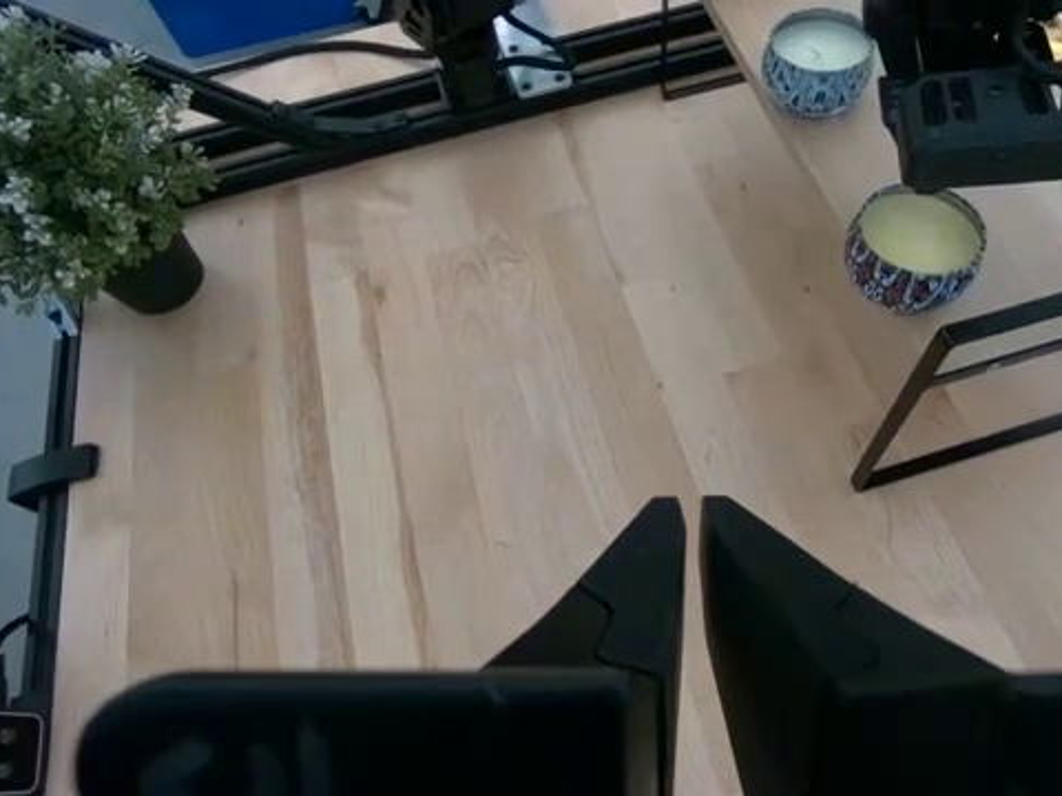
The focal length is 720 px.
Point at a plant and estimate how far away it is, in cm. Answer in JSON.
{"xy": [51, 173], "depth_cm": 41.8}
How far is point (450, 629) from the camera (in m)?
0.442
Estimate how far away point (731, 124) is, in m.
0.635
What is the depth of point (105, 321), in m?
0.575
